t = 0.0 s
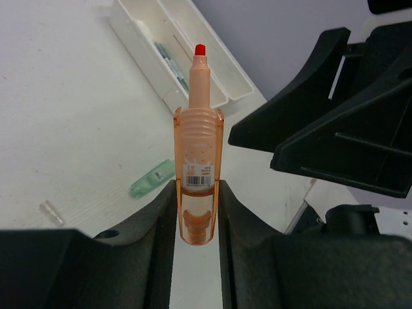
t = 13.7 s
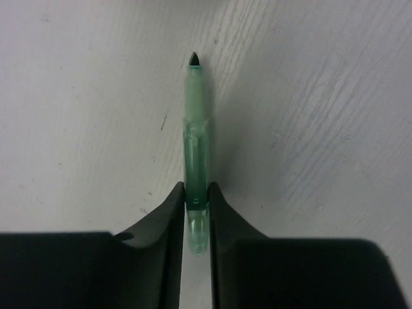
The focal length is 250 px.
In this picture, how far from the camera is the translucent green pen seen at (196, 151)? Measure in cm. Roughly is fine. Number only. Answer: 14
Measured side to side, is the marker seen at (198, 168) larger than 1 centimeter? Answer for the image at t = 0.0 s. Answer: Yes
